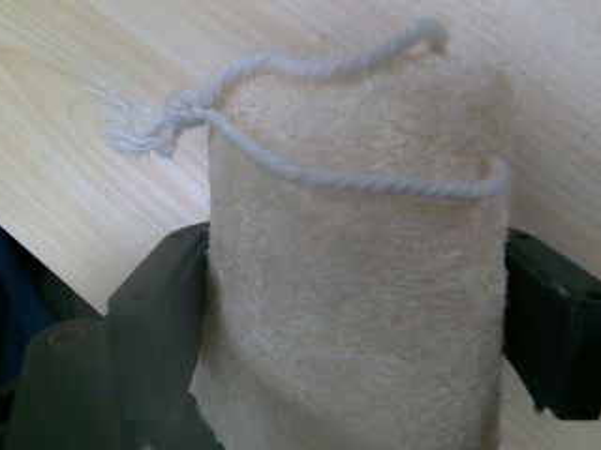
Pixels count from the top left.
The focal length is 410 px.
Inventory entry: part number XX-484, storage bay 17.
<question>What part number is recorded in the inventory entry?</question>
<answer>XX-484</answer>
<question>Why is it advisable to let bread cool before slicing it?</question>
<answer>Cooling allows the crumb to set, so the bread slices cleanly without becoming gummy.</answer>
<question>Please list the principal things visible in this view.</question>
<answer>Loofah, white cord, dark gripper fingers, wood-grain surface</answer>
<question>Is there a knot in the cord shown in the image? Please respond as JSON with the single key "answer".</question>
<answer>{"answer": "yes"}</answer>
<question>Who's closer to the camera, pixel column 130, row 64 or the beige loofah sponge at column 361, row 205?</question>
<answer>the beige loofah sponge at column 361, row 205</answer>
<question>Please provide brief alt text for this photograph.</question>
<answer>Beige loofah held in a dark gripper</answer>
